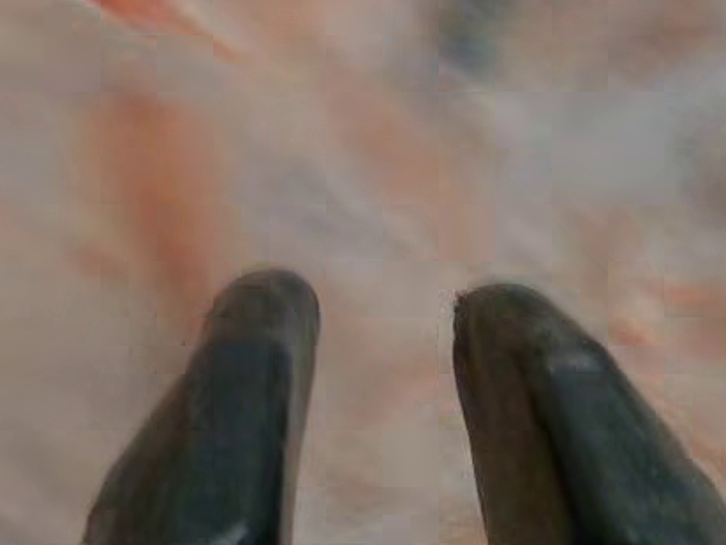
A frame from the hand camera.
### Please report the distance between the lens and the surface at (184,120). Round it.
18 cm

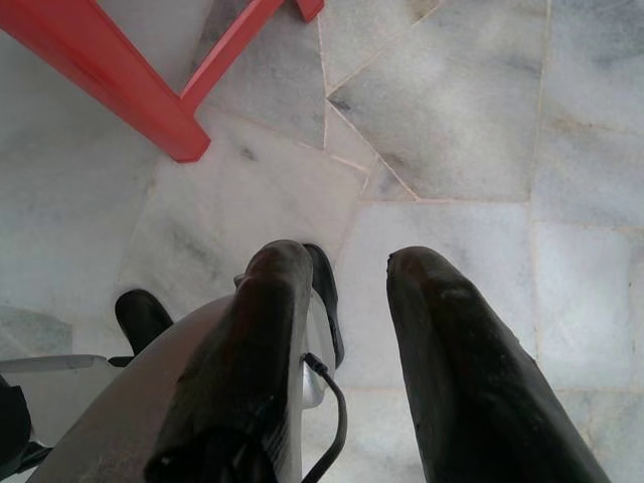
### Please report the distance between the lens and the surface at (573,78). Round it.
62 cm

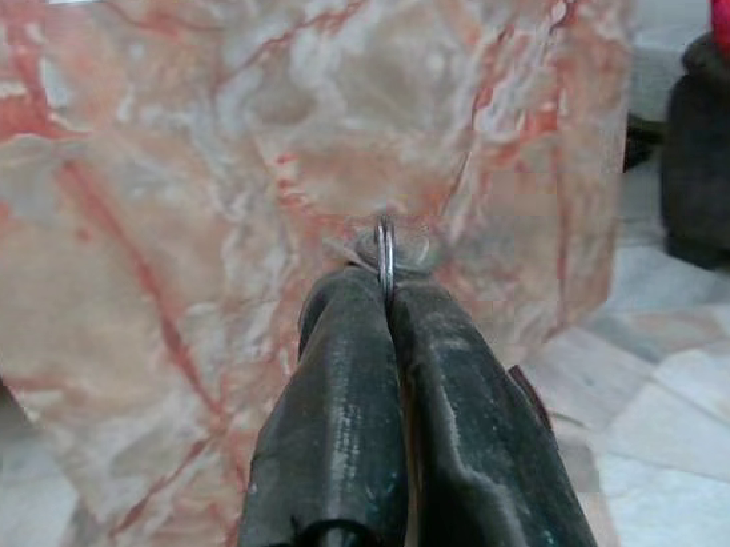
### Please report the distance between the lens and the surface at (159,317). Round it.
49 cm

